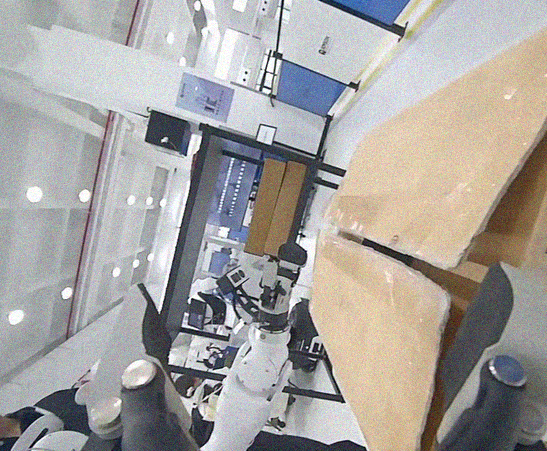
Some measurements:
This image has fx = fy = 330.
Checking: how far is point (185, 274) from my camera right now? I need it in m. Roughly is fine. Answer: 1.1 metres
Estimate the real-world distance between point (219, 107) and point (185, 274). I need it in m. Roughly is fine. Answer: 3.0 metres
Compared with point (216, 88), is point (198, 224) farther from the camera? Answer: No
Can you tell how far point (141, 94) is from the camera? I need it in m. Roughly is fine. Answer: 3.8 metres
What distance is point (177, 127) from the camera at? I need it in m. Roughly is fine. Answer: 3.7 metres
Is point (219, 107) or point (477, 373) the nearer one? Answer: Point (477, 373)
